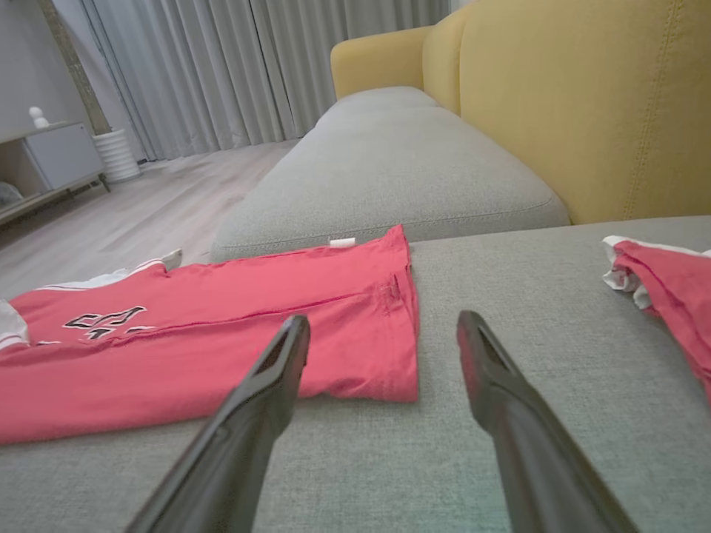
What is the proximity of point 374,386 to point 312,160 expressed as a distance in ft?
2.276

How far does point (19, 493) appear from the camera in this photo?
17.0 cm

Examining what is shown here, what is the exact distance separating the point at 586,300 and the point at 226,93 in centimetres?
371.2

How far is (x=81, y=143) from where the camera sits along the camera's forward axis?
2492mm

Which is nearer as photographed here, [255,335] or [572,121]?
[255,335]

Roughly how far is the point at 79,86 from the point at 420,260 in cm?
337.1

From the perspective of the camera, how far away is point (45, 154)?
2.229 m

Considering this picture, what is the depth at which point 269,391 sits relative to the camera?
79 millimetres

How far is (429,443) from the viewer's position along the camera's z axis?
154 mm

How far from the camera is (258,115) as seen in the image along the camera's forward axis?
3429mm

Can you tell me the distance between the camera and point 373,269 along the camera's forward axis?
301 mm

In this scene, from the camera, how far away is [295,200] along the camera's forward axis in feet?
1.951

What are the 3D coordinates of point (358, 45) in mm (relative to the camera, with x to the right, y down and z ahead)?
(26, -1413, 2441)

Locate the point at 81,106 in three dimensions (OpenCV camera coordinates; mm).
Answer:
(-2077, -1216, 2934)

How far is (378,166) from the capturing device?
648 mm

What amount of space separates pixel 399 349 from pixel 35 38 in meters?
3.670

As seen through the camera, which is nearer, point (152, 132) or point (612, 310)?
point (612, 310)

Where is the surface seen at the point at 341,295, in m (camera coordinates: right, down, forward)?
(-0.010, 0.021, 0.264)

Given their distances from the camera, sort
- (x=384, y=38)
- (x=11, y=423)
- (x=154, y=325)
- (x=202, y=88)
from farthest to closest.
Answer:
1. (x=202, y=88)
2. (x=384, y=38)
3. (x=154, y=325)
4. (x=11, y=423)

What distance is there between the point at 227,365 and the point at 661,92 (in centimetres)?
50.4

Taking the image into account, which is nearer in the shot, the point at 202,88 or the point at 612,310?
the point at 612,310

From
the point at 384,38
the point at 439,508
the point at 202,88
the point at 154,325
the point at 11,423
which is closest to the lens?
the point at 439,508

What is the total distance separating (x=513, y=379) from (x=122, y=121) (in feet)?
13.365
